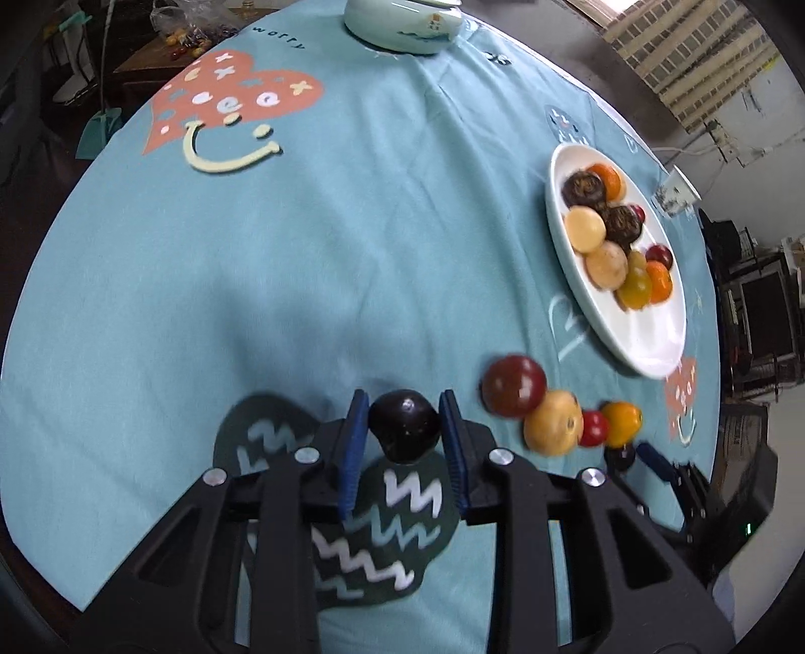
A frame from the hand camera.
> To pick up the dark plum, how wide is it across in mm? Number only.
27
